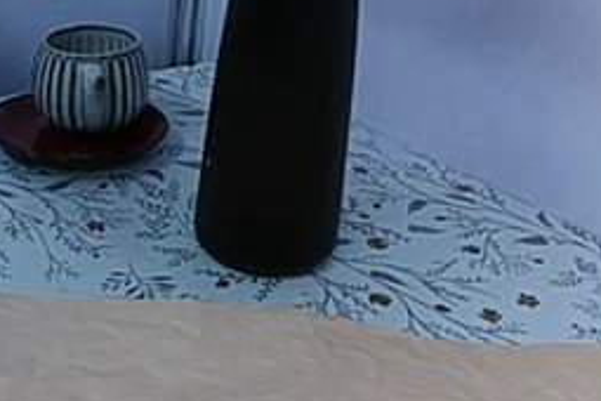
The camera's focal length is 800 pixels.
[request] Assuming the camera doesn't move, which way should the striped grey cup be pushed sideways so it sits in the horizontal centre of the image?
[reply] right
[request] I need the vase at the striped grey cup. Do I move it left or right in the picture?
[reply] left
[request] Looking at the gripper camera image, is the striped grey cup wider than 0.04 metres?
[reply] yes
